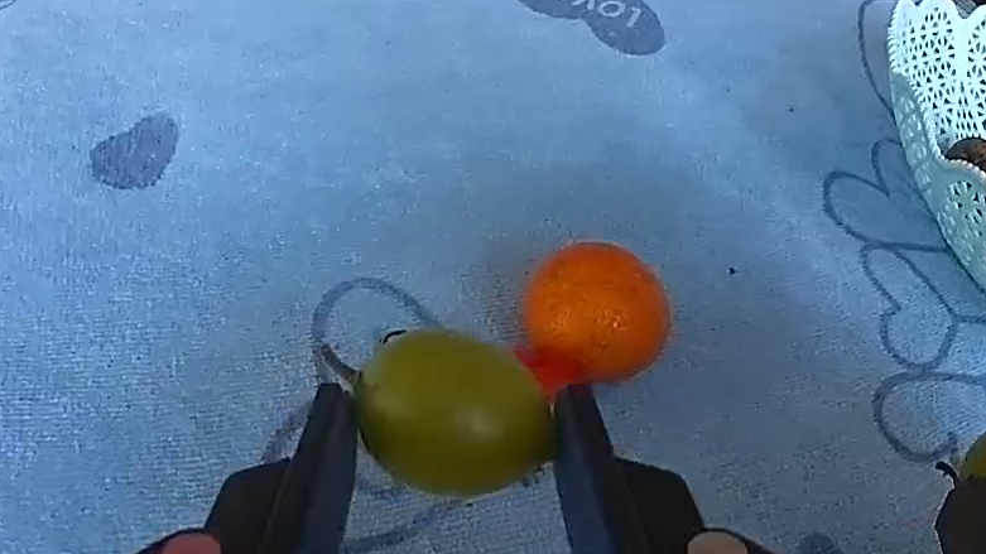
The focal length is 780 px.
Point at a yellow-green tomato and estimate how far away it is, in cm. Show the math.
Location: (451, 412)
Edges: (357, 412), (549, 412)
Apparent span = 549 - 357 = 192 px
True span ~ 2.9 cm
Depth = focal length * true span / apparent span = 780 * 2.9 / 192 = 11.8 cm
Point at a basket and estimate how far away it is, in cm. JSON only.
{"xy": [963, 76], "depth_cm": 30.6}
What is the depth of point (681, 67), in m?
0.32
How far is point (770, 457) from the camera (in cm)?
19.3
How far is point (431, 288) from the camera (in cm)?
22.4
